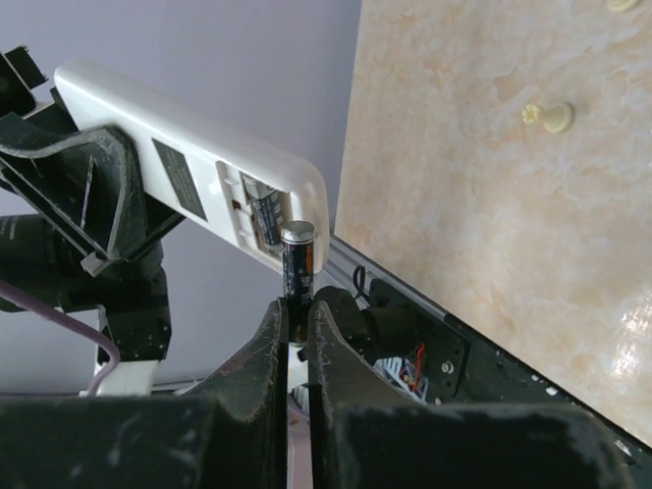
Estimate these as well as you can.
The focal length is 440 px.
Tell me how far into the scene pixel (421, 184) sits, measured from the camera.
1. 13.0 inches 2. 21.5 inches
2
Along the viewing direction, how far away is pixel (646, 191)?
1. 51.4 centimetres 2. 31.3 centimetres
2
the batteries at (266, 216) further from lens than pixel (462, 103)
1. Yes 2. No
2
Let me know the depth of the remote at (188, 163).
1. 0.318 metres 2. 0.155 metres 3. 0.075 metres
2
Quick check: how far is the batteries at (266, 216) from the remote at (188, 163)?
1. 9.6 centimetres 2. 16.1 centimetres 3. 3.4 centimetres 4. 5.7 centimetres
3
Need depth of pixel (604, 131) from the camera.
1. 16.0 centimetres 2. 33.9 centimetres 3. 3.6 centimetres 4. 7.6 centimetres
2
